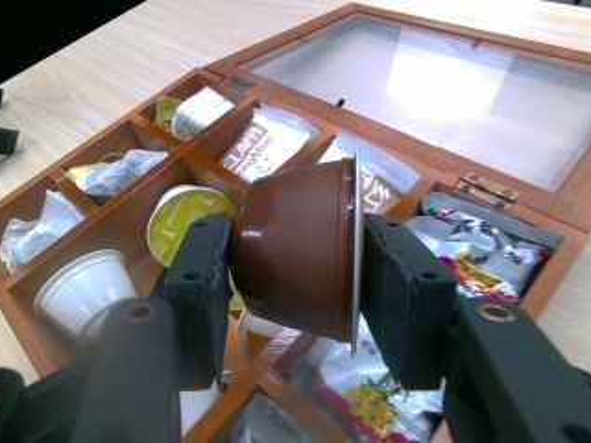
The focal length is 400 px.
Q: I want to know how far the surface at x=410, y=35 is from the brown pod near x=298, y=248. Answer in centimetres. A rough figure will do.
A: Approximately 33 cm
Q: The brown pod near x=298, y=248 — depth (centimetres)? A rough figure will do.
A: Approximately 9 cm
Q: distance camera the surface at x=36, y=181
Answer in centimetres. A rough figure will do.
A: Approximately 24 cm
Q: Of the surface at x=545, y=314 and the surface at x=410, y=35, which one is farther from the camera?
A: The surface at x=410, y=35
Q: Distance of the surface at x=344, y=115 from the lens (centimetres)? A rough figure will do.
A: Approximately 25 cm
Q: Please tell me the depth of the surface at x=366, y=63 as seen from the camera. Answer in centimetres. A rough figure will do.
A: Approximately 34 cm
